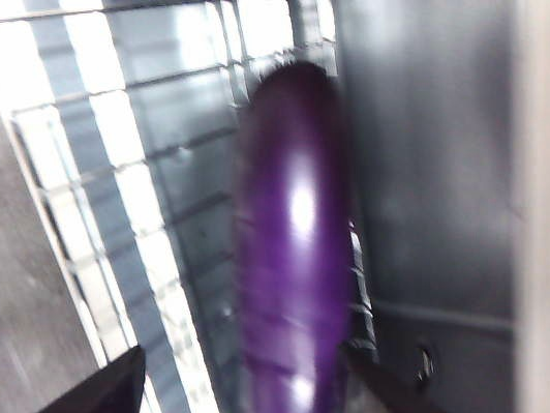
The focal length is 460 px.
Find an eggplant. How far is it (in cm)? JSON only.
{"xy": [294, 291], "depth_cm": 15.1}
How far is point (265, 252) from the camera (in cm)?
15.2
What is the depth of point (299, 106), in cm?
14.7
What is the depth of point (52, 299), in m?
0.215
